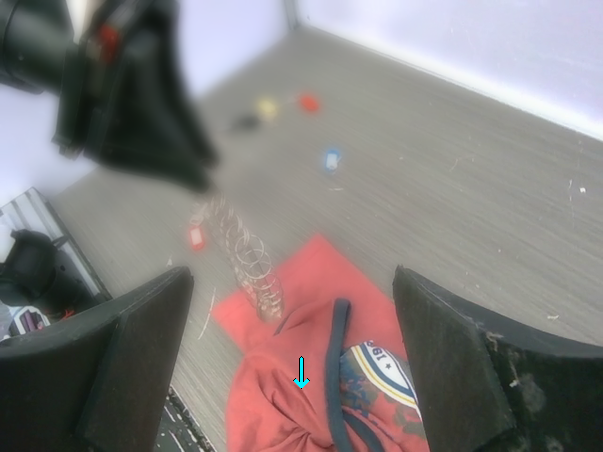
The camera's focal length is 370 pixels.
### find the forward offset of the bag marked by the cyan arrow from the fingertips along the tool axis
Approx. 37 millimetres

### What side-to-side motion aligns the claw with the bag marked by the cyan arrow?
Right: 8 millimetres

